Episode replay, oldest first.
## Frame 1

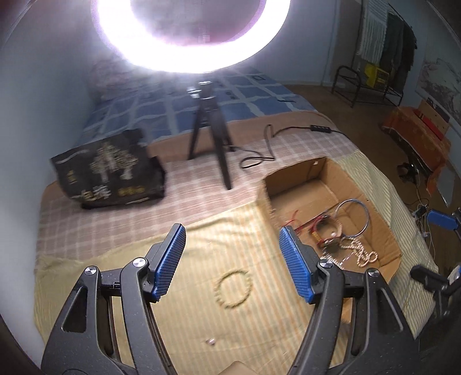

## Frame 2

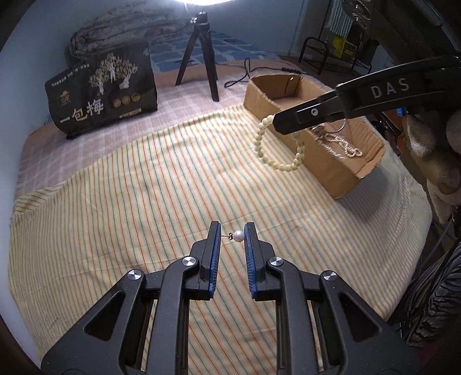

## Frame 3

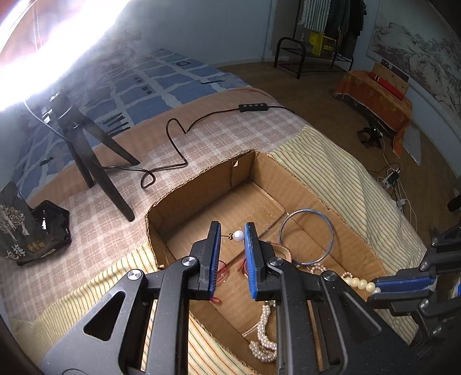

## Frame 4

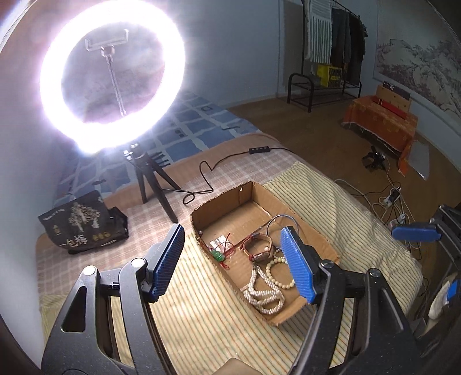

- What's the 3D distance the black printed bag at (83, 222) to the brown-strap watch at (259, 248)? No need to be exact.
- 40 centimetres
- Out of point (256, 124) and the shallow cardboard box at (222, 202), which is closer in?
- the shallow cardboard box at (222, 202)
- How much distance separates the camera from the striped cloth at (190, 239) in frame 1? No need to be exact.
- 28 centimetres
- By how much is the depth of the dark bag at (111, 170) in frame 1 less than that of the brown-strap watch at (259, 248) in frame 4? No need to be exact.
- 8 centimetres
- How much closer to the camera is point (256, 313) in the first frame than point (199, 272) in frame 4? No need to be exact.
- 11 centimetres
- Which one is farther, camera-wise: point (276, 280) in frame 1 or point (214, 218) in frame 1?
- point (214, 218) in frame 1
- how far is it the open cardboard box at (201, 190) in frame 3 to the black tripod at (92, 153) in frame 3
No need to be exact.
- 15 centimetres
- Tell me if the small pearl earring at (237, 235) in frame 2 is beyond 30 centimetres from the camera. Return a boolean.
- false
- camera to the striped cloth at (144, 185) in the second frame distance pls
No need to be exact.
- 22 centimetres
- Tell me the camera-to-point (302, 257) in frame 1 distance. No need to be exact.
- 8 centimetres
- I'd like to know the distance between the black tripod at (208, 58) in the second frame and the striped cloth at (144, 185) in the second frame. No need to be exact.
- 28 centimetres
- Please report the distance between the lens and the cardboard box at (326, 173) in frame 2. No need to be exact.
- 23 centimetres
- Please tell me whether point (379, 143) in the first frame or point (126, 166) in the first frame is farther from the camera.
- point (379, 143) in the first frame
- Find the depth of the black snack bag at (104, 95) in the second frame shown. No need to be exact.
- 24 centimetres
